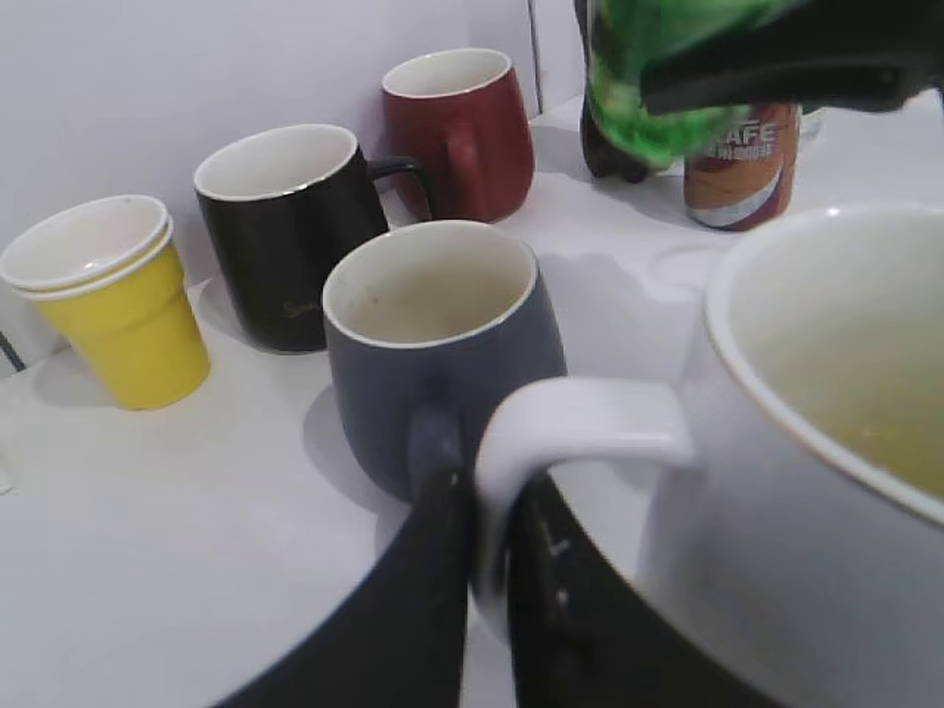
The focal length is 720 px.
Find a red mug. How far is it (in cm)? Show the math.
Pixel: (456, 133)
Endpoints: (390, 151), (528, 125)
Span in pixels = √((528 − 390)² + (151 − 125)²) = 140 px
Physical span ≈ 8.4 cm
Distance = focal length × physical span ÷ span in pixels = 720 × 8.4 ÷ 140 = 43.2 cm
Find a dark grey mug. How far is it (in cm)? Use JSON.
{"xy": [441, 345], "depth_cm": 23.2}
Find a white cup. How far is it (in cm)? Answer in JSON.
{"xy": [798, 487], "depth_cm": 8.4}
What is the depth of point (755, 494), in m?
0.090
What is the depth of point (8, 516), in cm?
30.9
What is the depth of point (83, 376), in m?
0.383
